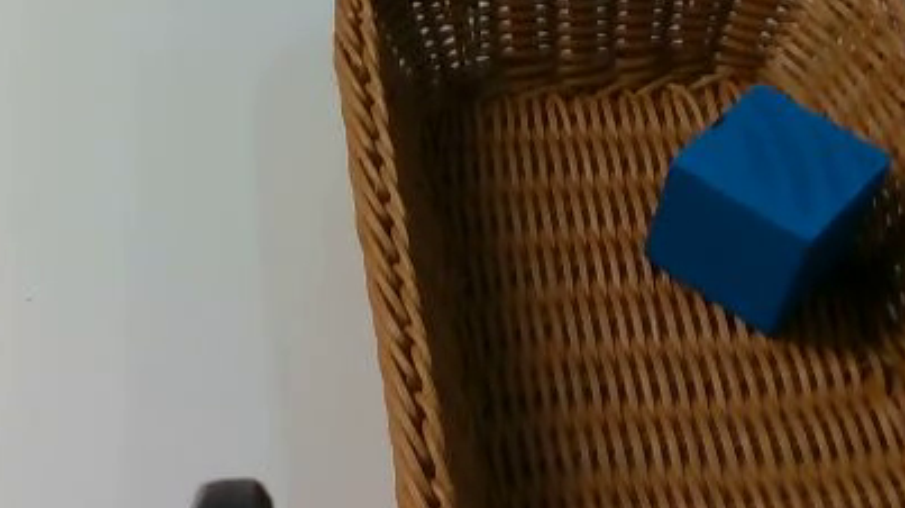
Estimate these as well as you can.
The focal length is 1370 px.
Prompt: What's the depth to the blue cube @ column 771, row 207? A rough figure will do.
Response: 43cm

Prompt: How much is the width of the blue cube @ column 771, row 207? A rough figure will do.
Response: 6cm

